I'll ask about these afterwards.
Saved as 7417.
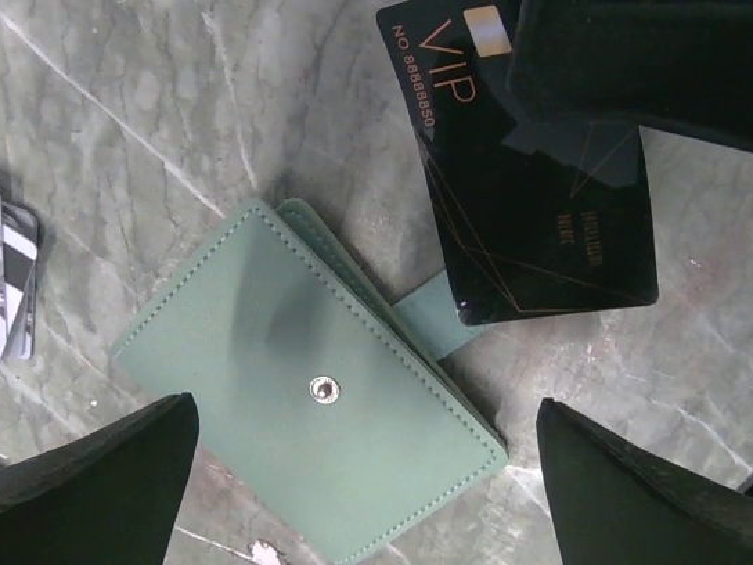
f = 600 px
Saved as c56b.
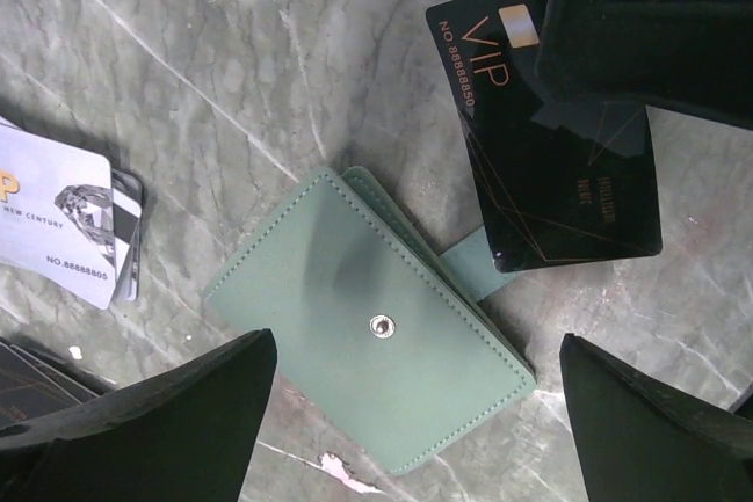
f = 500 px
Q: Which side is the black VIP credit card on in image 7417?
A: right
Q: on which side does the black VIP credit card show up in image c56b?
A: right
